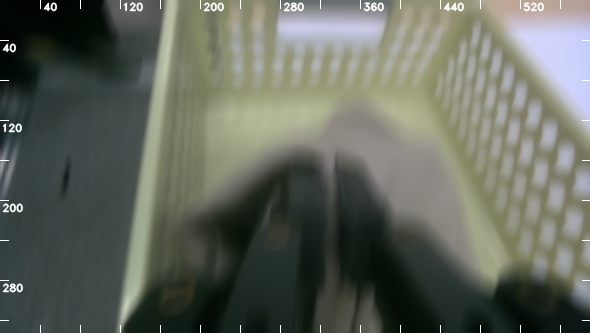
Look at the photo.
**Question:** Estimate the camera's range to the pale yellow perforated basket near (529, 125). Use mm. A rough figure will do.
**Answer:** 175 mm

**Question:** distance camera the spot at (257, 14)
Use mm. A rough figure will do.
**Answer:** 195 mm

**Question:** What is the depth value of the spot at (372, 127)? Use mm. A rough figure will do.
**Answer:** 222 mm

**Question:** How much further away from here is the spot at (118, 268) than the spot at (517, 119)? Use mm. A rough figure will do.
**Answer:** 602 mm

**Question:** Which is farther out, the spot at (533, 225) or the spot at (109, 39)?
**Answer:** the spot at (109, 39)

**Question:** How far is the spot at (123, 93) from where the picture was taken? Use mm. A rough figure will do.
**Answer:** 1075 mm

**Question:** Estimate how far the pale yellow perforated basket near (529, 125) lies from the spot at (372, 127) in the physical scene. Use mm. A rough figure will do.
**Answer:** 93 mm

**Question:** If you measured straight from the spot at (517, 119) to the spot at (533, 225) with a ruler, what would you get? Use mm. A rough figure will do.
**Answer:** 63 mm

